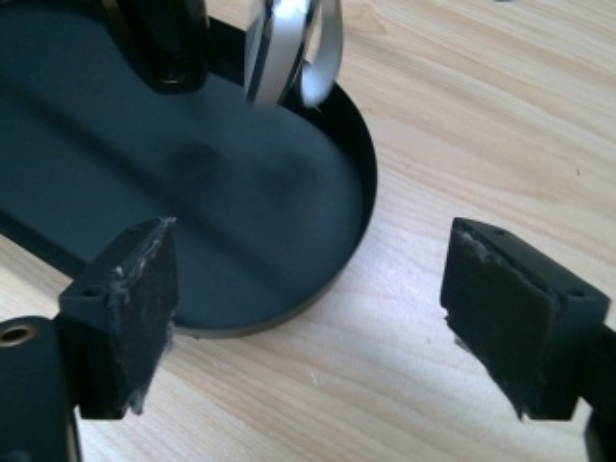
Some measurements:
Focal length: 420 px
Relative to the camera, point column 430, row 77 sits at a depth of 26.4 centimeters.
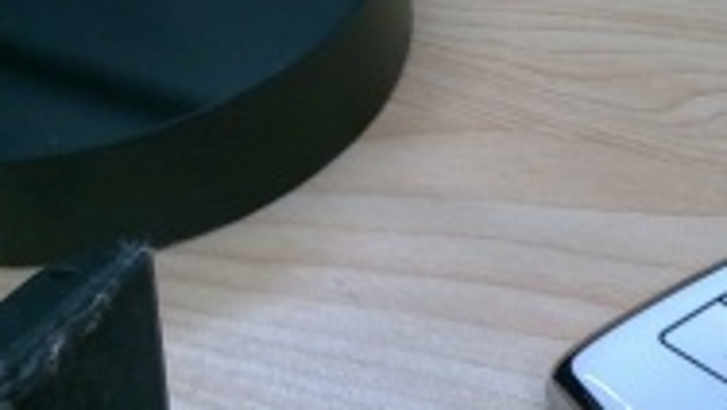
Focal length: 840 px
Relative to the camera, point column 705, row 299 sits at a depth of 13.4 centimeters.
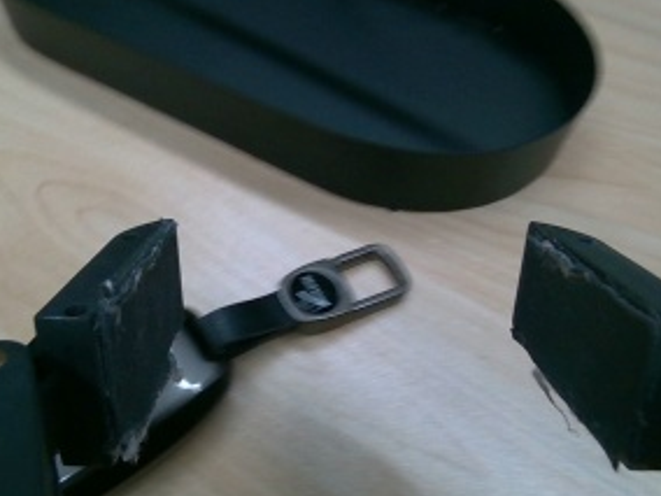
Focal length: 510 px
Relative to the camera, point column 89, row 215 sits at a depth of 17.6 centimeters.
